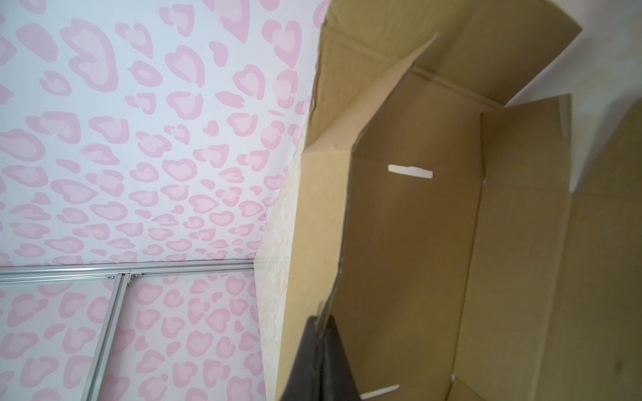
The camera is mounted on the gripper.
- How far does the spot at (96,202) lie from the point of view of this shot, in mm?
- 544 millimetres
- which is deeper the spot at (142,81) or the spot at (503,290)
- The spot at (142,81)
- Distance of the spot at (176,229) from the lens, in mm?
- 674 millimetres
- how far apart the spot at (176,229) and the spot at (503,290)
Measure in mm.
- 760 millimetres
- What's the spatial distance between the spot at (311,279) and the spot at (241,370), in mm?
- 782 millimetres
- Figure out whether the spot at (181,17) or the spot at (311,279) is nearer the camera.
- The spot at (311,279)
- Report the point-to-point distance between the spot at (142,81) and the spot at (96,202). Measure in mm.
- 333 millimetres
